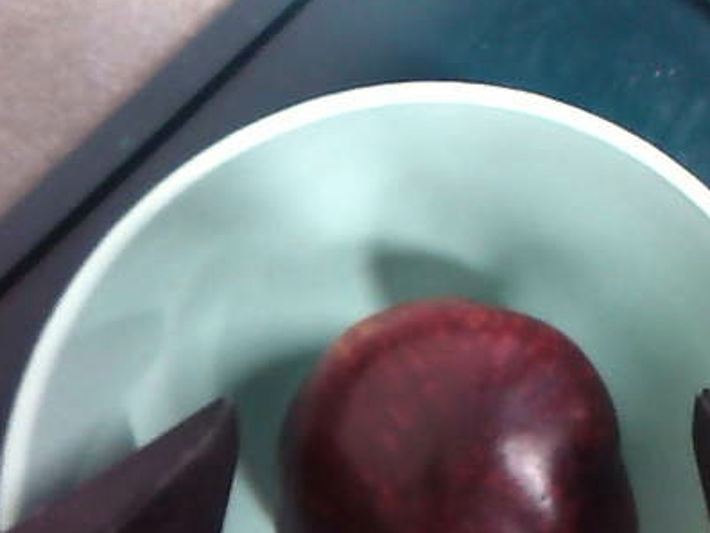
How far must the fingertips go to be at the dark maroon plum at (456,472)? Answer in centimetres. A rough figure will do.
1 centimeter
